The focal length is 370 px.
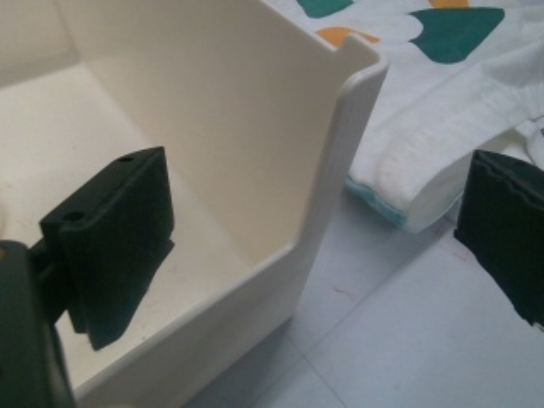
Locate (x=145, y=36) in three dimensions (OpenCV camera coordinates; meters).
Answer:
(-0.061, -0.082, 0.183)

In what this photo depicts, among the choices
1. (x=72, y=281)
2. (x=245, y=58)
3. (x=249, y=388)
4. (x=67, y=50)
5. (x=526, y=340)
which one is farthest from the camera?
(x=67, y=50)

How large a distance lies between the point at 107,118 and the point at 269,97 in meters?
0.185

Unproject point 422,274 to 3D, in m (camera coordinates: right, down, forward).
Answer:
(0.089, 0.042, 0.213)

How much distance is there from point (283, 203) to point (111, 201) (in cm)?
8.1

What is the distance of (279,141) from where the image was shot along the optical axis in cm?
12.8

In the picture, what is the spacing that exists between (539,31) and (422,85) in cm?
14.5

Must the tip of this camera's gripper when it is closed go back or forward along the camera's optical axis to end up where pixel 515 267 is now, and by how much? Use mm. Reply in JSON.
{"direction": "back", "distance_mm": 30}

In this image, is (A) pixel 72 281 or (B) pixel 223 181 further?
(B) pixel 223 181

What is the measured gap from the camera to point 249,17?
11.1cm

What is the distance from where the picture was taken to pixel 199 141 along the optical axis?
18.6cm

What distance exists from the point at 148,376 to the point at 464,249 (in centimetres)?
19.7

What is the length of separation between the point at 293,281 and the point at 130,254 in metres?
0.079

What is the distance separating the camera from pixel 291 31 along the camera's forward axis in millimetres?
98

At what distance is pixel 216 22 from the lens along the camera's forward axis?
5.00 inches

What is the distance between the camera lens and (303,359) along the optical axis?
0.180 meters

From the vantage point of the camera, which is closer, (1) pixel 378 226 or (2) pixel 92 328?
(2) pixel 92 328

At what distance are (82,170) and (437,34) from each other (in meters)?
0.273

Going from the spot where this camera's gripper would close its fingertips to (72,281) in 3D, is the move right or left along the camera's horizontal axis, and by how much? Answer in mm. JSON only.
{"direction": "left", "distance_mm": 48}

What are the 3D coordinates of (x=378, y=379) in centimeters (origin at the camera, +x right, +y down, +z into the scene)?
(5.2, 8.6, 17.7)

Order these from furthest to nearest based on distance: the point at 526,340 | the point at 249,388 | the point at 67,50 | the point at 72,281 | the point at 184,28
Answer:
the point at 67,50, the point at 526,340, the point at 249,388, the point at 184,28, the point at 72,281

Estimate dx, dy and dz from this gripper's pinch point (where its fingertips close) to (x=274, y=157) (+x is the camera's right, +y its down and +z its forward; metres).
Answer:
(-0.010, -0.013, 0.028)

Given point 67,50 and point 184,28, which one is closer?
point 184,28

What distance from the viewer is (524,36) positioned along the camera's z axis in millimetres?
291

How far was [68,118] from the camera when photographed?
0.858 feet

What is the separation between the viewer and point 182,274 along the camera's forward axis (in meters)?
0.201

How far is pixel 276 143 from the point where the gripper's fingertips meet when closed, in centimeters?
3.0
